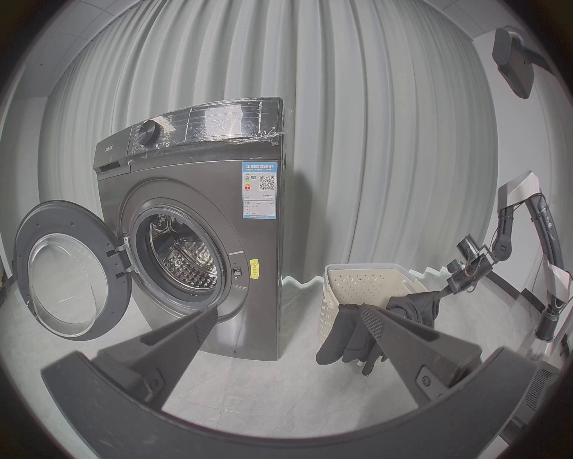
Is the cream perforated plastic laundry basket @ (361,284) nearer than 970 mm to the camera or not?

yes

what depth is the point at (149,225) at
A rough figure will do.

40 cm

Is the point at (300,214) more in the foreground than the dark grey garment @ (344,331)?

no

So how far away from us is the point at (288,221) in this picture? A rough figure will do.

89 cm

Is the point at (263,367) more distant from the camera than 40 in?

no

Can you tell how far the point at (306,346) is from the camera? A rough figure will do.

59 cm

